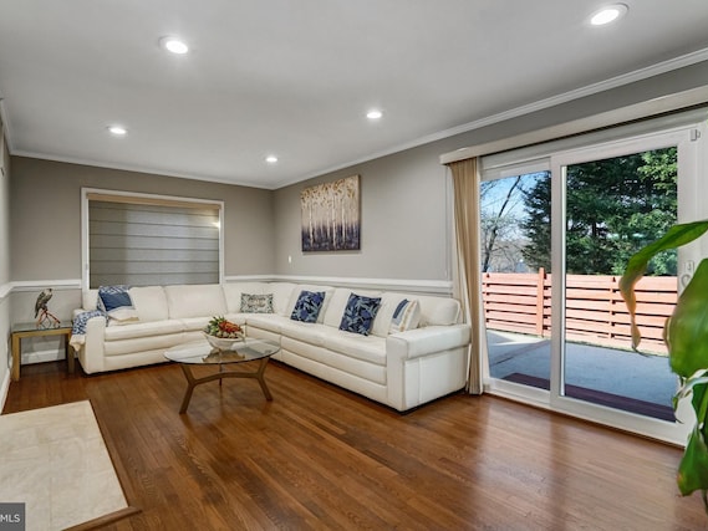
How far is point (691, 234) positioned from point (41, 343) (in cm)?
591

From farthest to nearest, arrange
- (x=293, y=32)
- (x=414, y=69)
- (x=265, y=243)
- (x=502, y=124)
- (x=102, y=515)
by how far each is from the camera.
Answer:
1. (x=265, y=243)
2. (x=502, y=124)
3. (x=414, y=69)
4. (x=293, y=32)
5. (x=102, y=515)

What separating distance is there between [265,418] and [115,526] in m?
1.34

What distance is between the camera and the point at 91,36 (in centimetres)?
223

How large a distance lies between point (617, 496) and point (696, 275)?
1.83 metres

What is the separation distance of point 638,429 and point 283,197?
5.25 meters

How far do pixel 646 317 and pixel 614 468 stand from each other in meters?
1.12

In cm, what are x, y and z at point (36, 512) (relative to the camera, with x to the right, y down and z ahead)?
(-157, 122, 189)

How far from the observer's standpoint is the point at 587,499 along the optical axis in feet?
6.94

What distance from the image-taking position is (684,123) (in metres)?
2.66

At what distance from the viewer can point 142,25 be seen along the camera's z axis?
213cm

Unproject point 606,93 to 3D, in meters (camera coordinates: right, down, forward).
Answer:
(1.84, -1.26, 2.99)

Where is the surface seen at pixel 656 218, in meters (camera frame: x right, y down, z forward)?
(2.11, -0.33, 2.87)

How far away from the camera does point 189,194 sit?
5.74 metres

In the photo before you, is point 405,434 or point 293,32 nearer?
point 293,32

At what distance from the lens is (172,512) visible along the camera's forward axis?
1.91 m

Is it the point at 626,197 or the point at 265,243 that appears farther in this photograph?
the point at 265,243

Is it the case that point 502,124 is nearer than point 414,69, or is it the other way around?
point 414,69

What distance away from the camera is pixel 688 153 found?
2672 millimetres

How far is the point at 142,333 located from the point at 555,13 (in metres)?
4.69

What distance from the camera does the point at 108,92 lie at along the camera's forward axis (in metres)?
2.94

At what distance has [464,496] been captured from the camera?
210cm

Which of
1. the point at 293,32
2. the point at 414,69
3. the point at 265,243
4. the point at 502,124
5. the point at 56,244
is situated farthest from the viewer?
the point at 265,243
